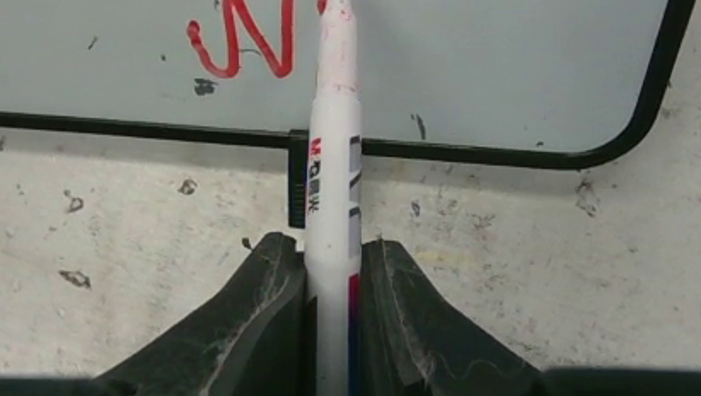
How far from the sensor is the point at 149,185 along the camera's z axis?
234 millimetres

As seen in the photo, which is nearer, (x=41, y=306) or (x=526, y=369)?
(x=526, y=369)

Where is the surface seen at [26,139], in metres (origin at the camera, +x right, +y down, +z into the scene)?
(-0.105, -0.019, 0.239)

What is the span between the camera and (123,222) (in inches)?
9.17

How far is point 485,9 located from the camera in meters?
0.169

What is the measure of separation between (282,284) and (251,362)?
0.031 metres

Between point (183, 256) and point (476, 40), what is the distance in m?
0.113

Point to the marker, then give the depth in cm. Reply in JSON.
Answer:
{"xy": [328, 116], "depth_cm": 13.9}

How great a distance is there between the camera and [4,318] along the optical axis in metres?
0.232

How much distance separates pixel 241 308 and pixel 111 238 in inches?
5.75

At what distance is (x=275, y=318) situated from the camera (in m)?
0.097

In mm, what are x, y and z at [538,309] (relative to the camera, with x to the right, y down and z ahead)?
(55, 33, 220)

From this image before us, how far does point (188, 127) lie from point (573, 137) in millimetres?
105

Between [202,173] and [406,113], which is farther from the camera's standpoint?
[202,173]

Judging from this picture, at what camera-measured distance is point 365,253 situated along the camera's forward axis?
0.128 metres

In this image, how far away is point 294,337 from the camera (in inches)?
4.25

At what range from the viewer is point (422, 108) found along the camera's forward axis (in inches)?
7.57

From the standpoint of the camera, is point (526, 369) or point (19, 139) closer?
point (526, 369)
